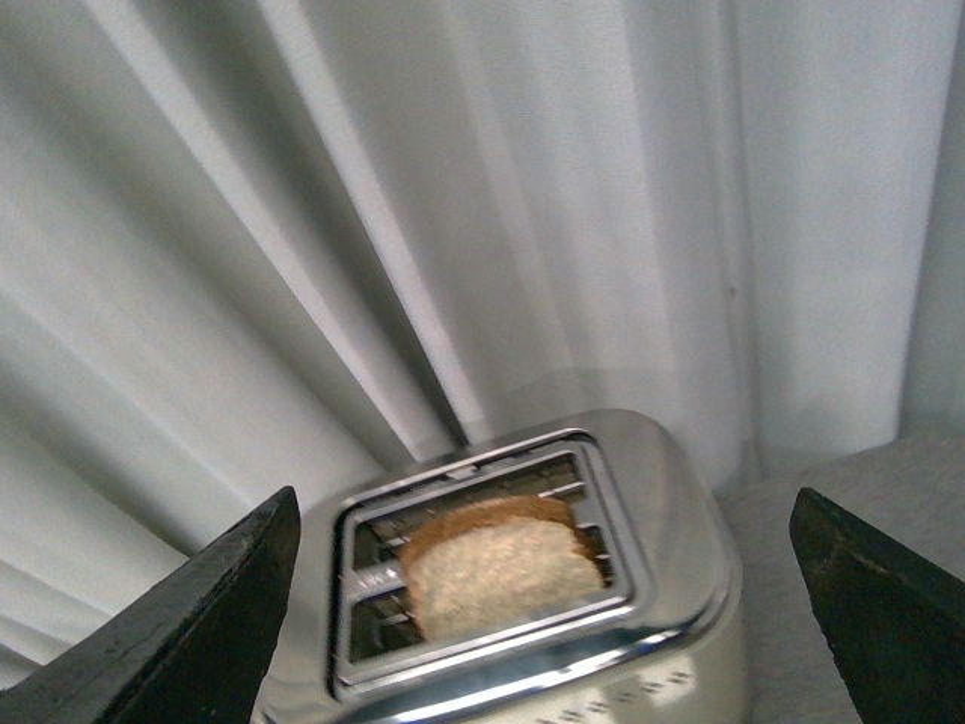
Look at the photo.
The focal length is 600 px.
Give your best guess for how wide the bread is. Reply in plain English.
The width of the bread is 6.1 centimeters.
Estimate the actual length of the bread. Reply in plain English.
Tip to tip, the bread measures about 9.6 centimeters.
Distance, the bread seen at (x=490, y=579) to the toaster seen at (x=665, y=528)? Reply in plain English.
The distance from the bread to the toaster is 9.0 centimeters.
